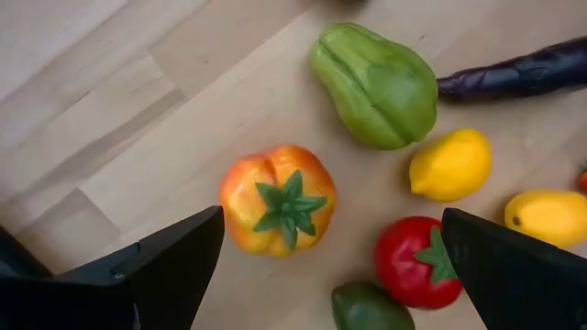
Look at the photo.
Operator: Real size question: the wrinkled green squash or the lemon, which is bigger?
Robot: The wrinkled green squash.
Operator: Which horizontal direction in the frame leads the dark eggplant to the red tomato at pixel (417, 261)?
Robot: Left.
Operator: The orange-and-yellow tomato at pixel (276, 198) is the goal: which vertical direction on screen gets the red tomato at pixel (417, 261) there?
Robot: Up.
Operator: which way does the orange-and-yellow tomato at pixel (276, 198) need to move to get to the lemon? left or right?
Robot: Right.
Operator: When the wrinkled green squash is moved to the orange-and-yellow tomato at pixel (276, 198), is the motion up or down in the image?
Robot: Down.
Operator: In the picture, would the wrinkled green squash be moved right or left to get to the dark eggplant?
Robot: Right.
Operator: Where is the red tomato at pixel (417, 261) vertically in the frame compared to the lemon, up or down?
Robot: Down.
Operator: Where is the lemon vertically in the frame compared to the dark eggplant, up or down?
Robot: Down.
